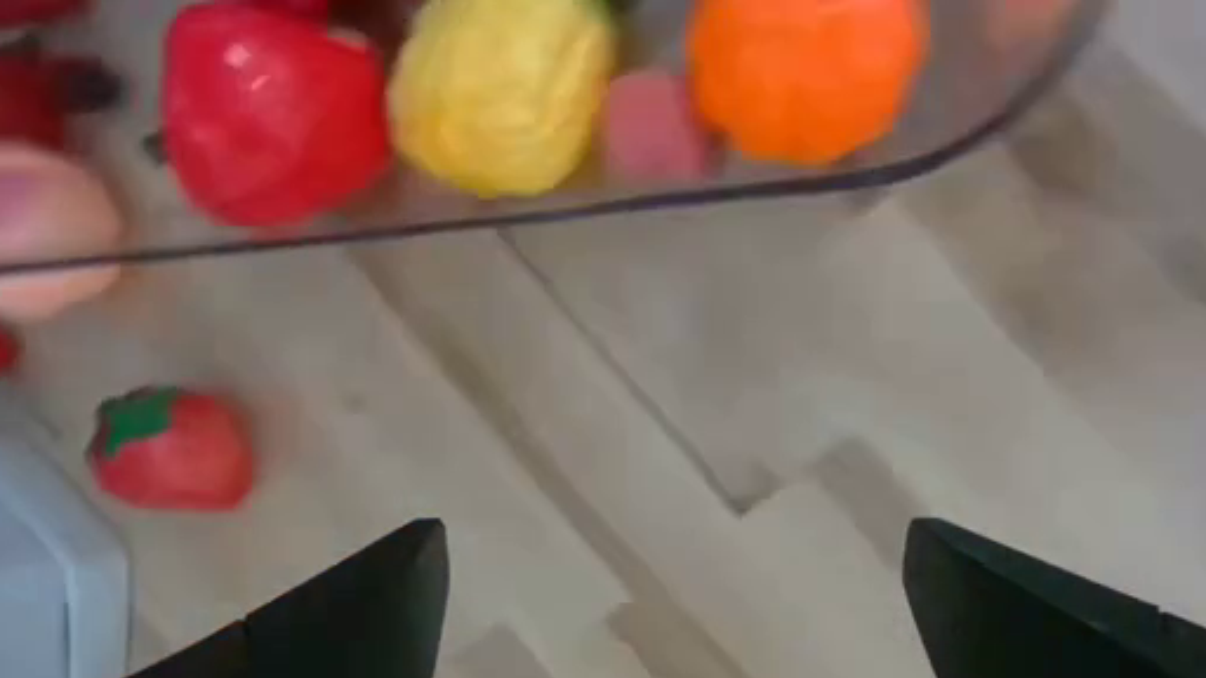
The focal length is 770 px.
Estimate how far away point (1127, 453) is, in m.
0.19
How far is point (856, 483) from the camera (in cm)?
21.4
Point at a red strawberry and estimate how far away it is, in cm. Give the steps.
Location: (170, 448)
Edge pixels: (171, 389), (171, 507)
Apparent span = 507 − 389 = 118 px
Real span ≈ 3.8 cm
Depth = focal length × real span / apparent span = 770 × 3.8 / 118 = 24.8 cm
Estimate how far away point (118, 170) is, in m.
0.26
